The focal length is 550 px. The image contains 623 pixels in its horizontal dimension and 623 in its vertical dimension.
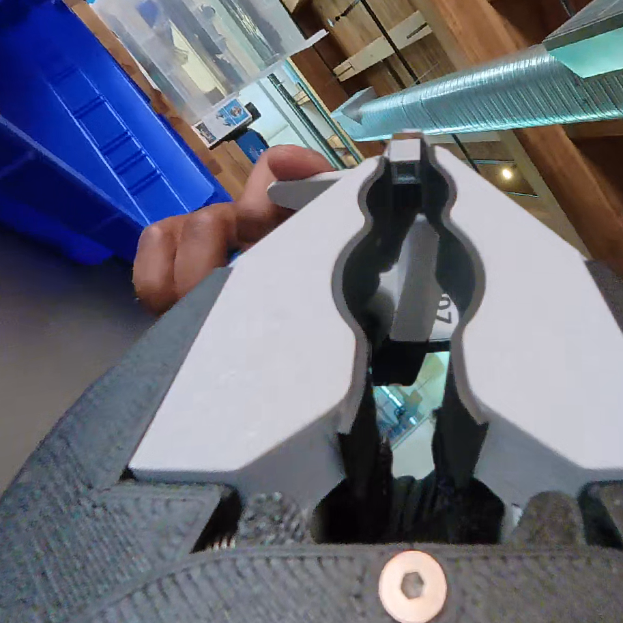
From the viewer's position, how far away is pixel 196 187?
43.3 cm

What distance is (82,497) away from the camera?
0.072m

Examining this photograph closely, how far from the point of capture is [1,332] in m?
0.274

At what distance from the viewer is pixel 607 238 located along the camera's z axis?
4.156m

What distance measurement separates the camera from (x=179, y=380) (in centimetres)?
8.2

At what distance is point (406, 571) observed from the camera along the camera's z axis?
0.057 meters

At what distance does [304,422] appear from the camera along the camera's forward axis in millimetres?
74

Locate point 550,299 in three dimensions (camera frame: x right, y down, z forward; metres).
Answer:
(0.038, -0.002, 0.083)

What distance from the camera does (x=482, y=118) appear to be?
341.0 centimetres

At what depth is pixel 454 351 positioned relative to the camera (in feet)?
0.257
